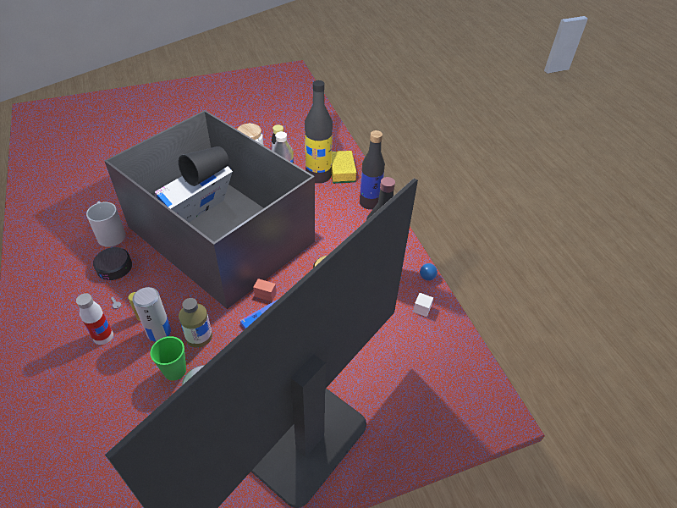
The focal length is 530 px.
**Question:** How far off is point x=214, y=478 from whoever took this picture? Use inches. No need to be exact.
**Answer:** 31

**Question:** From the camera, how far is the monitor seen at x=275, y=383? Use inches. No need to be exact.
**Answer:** 31

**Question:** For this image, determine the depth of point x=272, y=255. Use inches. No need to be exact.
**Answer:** 51

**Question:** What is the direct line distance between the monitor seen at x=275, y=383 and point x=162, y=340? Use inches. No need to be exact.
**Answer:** 16

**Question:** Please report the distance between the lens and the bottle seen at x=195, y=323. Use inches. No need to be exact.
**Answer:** 44

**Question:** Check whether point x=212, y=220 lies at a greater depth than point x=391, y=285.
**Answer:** yes

